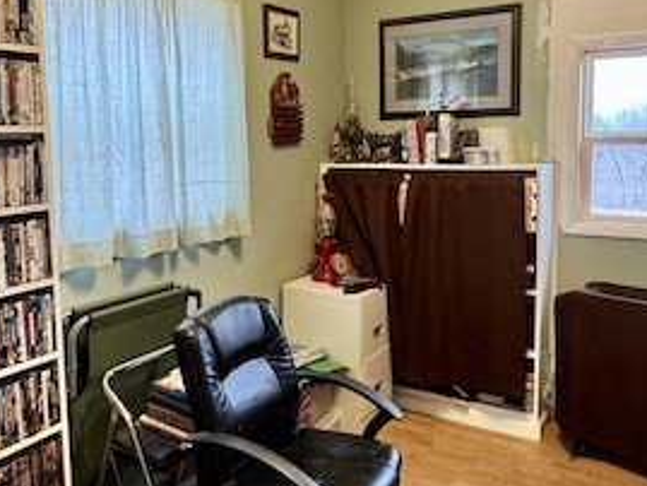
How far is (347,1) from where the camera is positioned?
3617 millimetres

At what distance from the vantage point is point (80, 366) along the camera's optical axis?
2.20 meters

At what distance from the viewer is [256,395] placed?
2.02 m

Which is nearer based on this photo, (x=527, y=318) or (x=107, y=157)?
(x=107, y=157)

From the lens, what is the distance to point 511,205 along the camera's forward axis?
2965mm

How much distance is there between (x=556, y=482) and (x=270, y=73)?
2.30 metres

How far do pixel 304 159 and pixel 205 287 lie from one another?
97cm

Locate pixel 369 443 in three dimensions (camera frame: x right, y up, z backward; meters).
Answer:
(0.15, -0.65, -2.10)

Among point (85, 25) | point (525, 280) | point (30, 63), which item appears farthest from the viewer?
point (525, 280)

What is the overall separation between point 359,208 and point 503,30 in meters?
1.20

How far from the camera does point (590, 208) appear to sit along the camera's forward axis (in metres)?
3.15

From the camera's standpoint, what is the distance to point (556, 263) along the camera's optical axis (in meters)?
3.23

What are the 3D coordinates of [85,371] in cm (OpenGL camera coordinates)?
(-85, -45, -223)

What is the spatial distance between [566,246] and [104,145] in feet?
7.52

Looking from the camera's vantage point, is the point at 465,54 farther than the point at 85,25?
Yes

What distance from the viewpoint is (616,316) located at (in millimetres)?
2722

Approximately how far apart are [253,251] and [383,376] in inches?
37.4

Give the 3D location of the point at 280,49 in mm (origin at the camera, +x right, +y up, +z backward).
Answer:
(-228, 1013, -3154)

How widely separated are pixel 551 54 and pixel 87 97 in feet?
7.31

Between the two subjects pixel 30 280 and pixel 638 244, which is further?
pixel 638 244

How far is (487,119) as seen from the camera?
3318 mm

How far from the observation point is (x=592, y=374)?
111 inches

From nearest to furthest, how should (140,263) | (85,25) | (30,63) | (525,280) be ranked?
(30,63)
(85,25)
(140,263)
(525,280)
